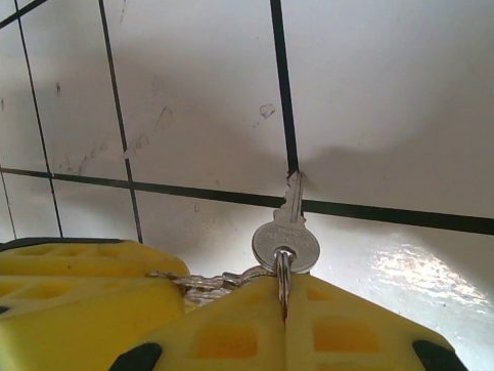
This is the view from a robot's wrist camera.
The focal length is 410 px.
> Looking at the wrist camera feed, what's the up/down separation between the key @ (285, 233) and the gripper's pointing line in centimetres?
up by 0.9
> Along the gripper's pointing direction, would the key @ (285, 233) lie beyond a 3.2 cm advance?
no
